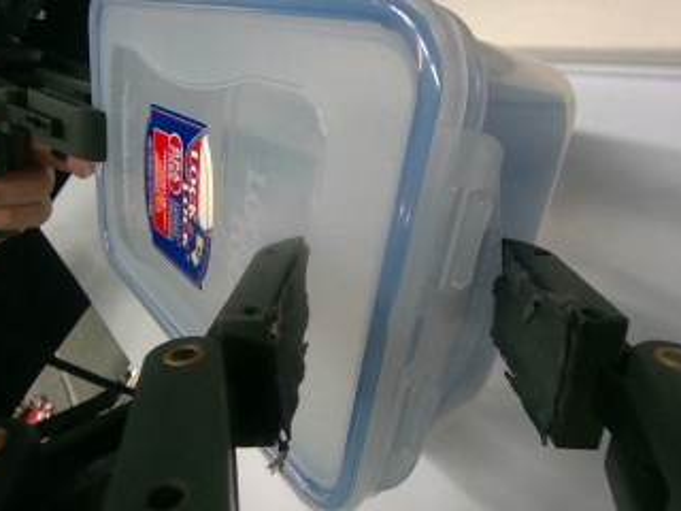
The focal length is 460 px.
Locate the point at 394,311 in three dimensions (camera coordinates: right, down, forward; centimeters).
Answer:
(1.0, 1.0, 8.4)

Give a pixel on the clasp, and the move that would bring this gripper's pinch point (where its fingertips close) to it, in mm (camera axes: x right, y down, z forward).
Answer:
[464, 228], offset (11, -11, -26)

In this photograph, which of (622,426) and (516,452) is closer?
(622,426)

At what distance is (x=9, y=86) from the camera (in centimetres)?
21.9

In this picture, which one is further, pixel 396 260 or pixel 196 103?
pixel 196 103

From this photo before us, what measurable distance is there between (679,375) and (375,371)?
48 millimetres

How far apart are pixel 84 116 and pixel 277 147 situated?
0.147m

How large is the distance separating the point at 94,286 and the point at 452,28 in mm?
385

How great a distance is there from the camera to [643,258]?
0.510 ft

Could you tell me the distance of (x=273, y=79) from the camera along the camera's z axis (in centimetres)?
10.4

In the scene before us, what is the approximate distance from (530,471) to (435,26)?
140 millimetres

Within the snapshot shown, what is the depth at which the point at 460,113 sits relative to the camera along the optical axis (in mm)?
76

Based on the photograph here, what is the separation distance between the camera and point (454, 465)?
164 mm

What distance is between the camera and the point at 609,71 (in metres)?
0.191

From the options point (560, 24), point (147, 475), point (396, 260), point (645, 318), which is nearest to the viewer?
point (147, 475)

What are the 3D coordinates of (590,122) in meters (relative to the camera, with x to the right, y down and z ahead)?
(0.104, -0.055, 0.188)

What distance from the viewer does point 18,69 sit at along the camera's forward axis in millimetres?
254

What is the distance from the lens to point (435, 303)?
3.49 inches
